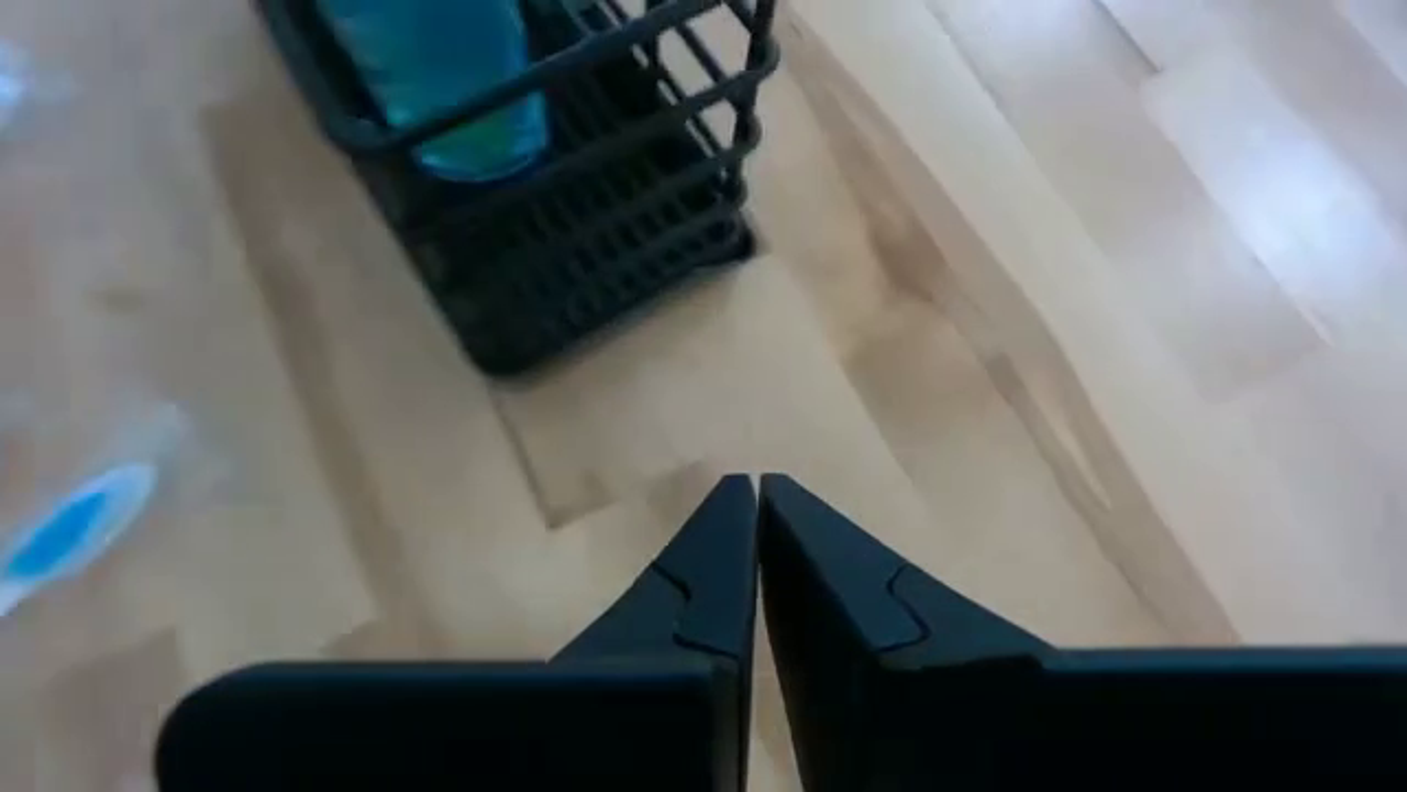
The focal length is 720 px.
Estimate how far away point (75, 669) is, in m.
0.163
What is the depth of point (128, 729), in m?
0.162
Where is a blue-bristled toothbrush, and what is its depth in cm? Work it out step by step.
Position in the image: (60, 542)
Endpoints: (53, 508), (91, 560)
Apparent size = sqrt((91 - 53)^2 + (560 - 508)^2) = 64 px
Actual size ≈ 1.6 cm
Depth = focal length * actual size / apparent size = 720 * 1.6 / 64 = 18.0 cm
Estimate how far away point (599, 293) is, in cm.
18.4
